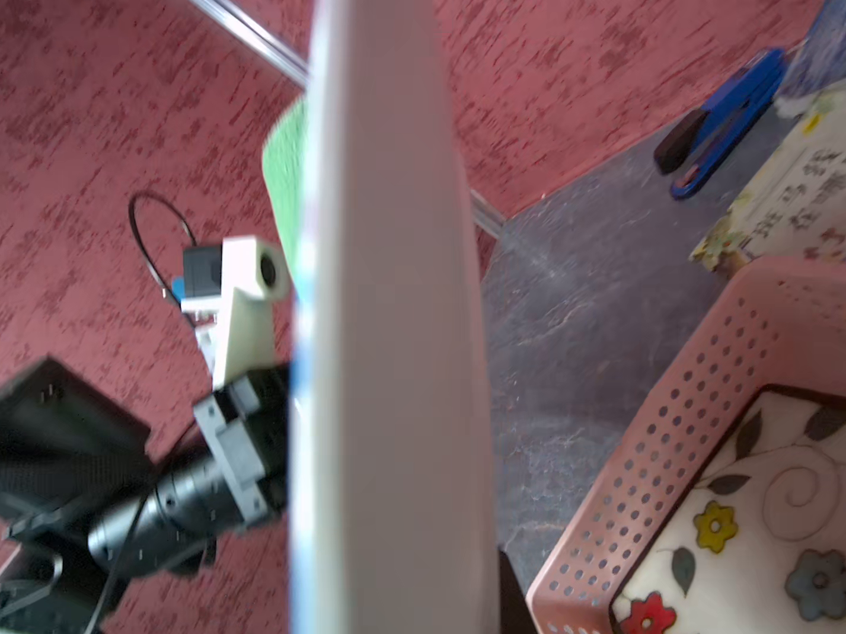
1. Which of the blue stapler and the square flowered plate is at the front, depth-wise?
The square flowered plate.
2. Jaw opening for the blue stapler?
2.2 inches.
3. Please compute the straight-line distance between the basket at <788, 329> and the square flowered plate at <836, 576>.
6.5 inches.
